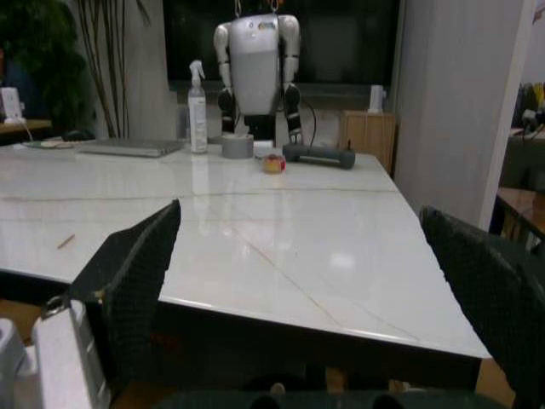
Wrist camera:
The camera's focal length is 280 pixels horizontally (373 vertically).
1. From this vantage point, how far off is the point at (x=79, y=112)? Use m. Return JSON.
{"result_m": 3.038}
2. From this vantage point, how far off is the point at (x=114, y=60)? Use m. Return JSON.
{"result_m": 2.740}
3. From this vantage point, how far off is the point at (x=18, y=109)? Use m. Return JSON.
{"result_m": 1.727}
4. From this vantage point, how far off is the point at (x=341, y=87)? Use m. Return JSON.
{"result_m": 2.360}
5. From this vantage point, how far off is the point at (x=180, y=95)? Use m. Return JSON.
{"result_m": 2.787}
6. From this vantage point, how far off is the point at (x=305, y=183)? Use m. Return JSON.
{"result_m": 0.657}
